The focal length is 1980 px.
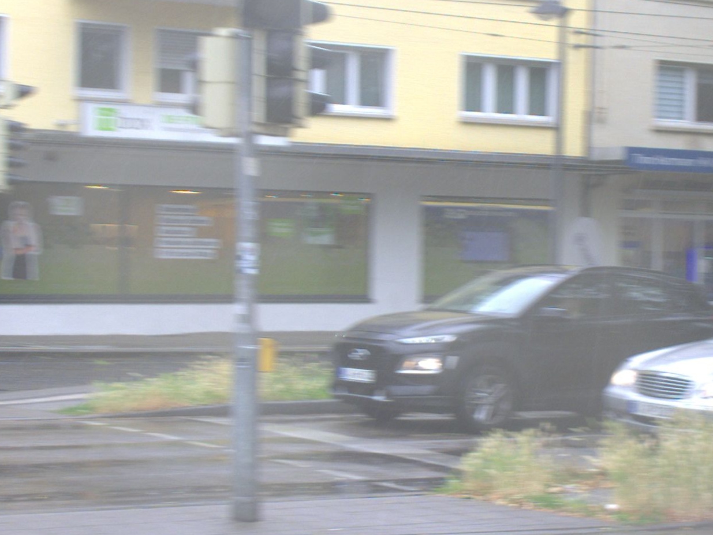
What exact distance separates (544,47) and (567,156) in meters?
2.19

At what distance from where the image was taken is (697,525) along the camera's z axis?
39.2ft

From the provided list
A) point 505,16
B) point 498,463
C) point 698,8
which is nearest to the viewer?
point 498,463

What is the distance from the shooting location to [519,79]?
130ft

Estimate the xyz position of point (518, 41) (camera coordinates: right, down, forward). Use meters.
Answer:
(3.19, -4.40, 39.01)

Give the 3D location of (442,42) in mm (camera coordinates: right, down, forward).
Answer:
(1649, -4288, 38005)

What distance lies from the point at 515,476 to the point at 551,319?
5118 mm

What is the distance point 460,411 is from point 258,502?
635 centimetres

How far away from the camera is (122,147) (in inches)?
1298

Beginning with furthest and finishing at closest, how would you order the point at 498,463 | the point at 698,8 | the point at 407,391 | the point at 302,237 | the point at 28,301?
the point at 698,8, the point at 302,237, the point at 28,301, the point at 407,391, the point at 498,463

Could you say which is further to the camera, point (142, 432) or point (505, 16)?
point (505, 16)

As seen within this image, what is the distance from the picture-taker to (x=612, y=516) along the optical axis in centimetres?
1222

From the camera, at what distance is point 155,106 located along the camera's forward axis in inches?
1312

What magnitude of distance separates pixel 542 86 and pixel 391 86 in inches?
142

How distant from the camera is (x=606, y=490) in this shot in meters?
13.4

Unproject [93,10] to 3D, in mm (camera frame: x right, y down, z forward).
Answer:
(-4528, -4389, 34019)

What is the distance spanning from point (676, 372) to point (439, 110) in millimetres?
22270

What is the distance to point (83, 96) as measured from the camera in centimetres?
3395

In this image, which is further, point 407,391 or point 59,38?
point 59,38

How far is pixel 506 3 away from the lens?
3884 centimetres

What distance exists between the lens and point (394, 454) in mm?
16041

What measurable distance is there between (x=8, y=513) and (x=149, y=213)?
2847cm

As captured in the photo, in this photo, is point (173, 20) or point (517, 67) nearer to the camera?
point (173, 20)
